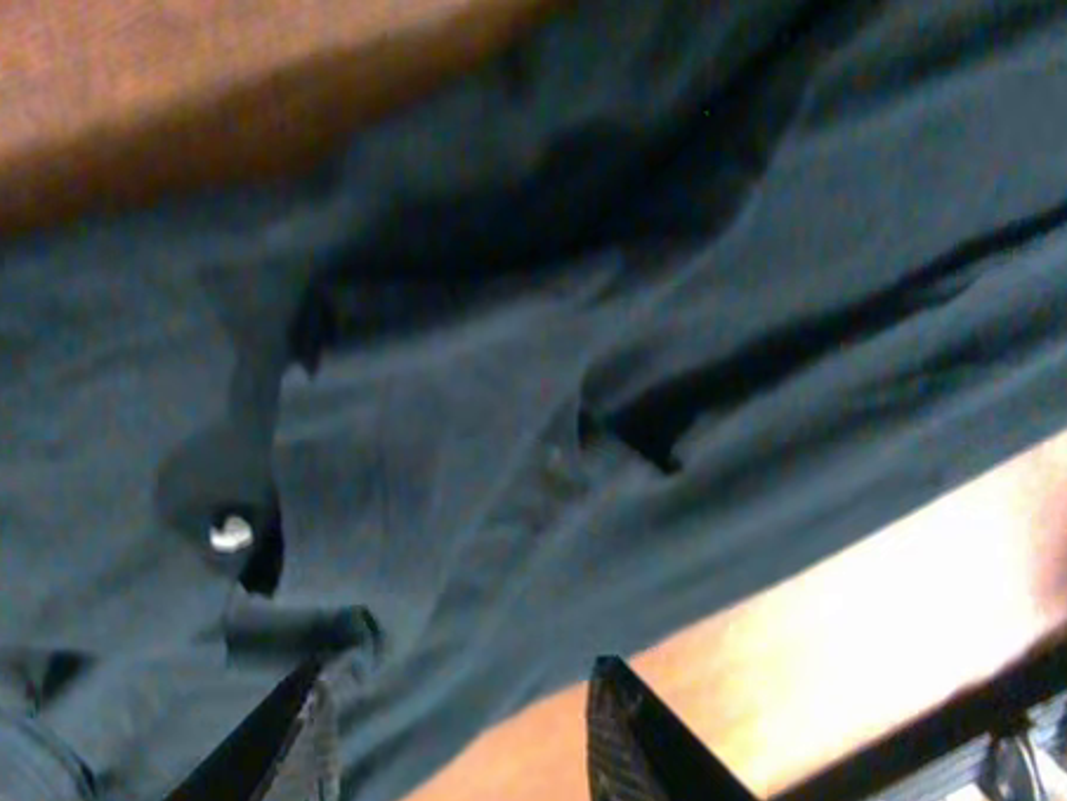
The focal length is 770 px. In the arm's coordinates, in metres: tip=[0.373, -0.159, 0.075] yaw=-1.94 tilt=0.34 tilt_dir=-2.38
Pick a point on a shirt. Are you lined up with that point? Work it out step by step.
Shirt: at (489, 355)
Spot straight below the gripper: (361, 425)
Gap right in the picture ≈ 0.026 m
Gap up in the picture ≈ 0.009 m
Picture right, in the arm's axes = (cos(yaw), sin(yaw)) = (cos(-1.94), sin(-1.94)) = (-0.361, -0.933)
Picture up, in the arm's axes = (-sin(yaw), cos(yaw)) = (0.933, -0.361)
Move = gap right · picture right + gap up · picture up = 0.026 · (-0.361, -0.933) + 0.009 · (0.933, -0.361) = (-0.001, -0.028) m
Target = tip + move = (0.373, -0.159) + (-0.001, -0.028) = (0.372, -0.187) m
Length of the move = √((-0.001)² + (-0.028)²) = 0.028 m
Lined up (within 0.02 m)? 0.028 ≥ 0.02, so no
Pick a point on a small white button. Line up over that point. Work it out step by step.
Small white button: at (232, 532)
Spot straight below the gripper: (361, 425)
Gap right in the picture ≈ -0.027 m
Gap up in the picture ≈ -0.025 m
Picture right, in the arm's axes = (cos(yaw), sin(yaw)) = (cos(-1.94), sin(-1.94)) = (-0.361, -0.933)
Picture up, in the arm's axes = (-sin(yaw), cos(yaw)) = (0.933, -0.361)
Move = gap right · picture right + gap up · picture up = -0.027 · (-0.361, -0.933) + (-0.025) · (0.933, -0.361) = (-0.014, 0.034) m
Target = tip + move = (0.373, -0.159) + (-0.014, 0.034) = (0.359, -0.125) m
Length of the move = √((-0.014)² + 0.034²) = 0.037 m
Lined up already (within 0.02 m)? 0.037 ≥ 0.02, so no
